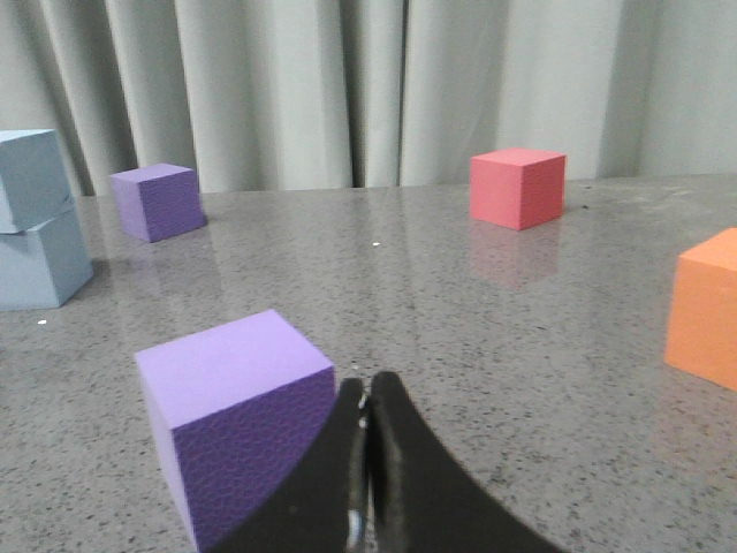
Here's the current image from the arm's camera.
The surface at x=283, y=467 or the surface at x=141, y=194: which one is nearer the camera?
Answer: The surface at x=283, y=467.
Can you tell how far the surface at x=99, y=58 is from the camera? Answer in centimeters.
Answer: 71.0 cm.
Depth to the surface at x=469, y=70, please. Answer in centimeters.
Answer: 66.2 cm.
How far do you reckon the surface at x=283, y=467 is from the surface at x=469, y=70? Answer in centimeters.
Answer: 56.1 cm.
